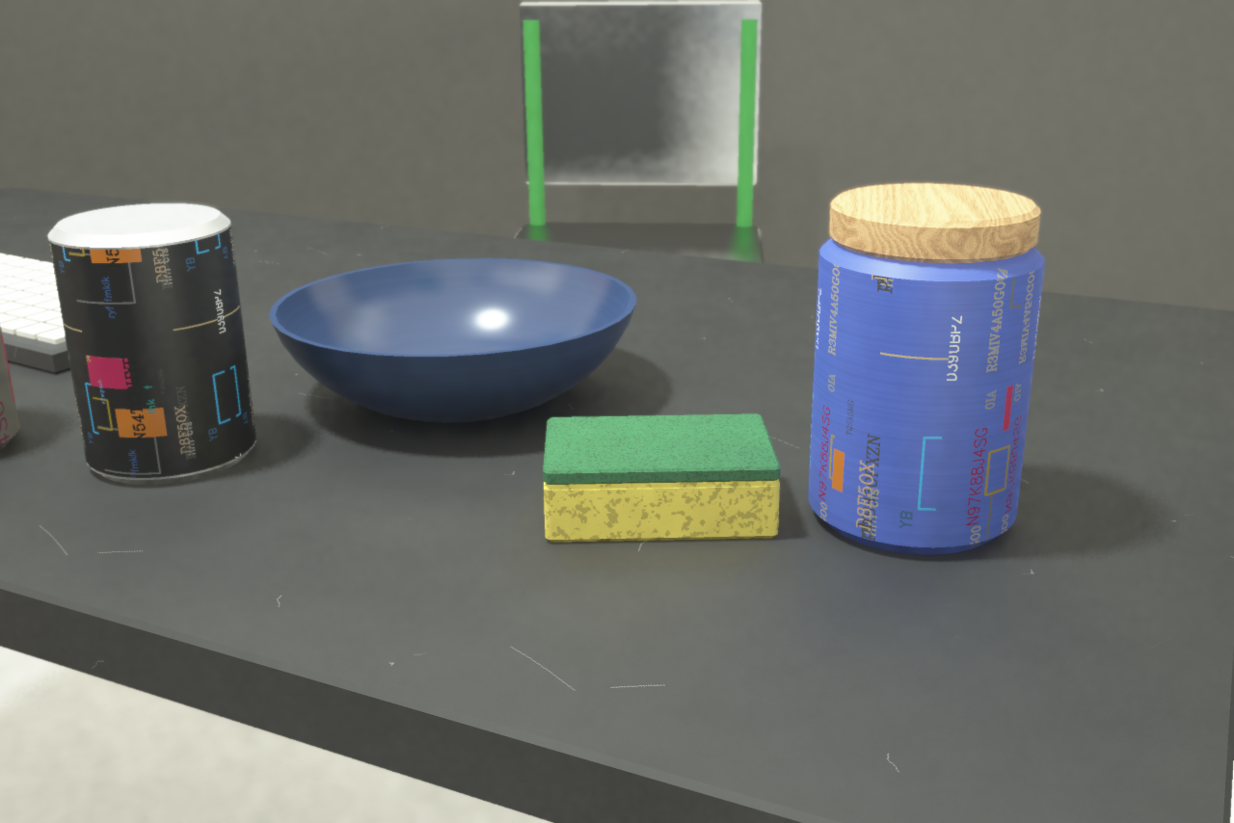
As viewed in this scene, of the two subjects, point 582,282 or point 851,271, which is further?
point 582,282

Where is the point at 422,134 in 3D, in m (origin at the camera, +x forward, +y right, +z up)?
(2.880, -0.443, 0.633)

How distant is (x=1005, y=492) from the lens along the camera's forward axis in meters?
0.475

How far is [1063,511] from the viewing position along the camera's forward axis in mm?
514

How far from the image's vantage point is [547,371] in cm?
57.5

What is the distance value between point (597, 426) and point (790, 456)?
0.100 meters

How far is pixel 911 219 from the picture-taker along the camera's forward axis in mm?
437

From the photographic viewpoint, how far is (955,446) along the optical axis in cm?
45.7

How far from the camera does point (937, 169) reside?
9.221 ft

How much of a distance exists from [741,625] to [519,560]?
0.094 m

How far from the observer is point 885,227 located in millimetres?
440

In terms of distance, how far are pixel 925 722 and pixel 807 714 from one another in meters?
0.035

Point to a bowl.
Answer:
[454, 324]

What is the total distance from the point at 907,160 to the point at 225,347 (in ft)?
8.084

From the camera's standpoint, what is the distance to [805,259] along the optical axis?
2.907 meters

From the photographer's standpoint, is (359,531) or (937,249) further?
(359,531)

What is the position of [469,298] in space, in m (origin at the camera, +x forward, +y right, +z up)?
(0.716, -0.083, 0.064)

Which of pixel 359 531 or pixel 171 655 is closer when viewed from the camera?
pixel 171 655

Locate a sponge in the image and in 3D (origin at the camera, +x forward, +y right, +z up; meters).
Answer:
[659, 478], at (0.481, 0.016, -0.026)
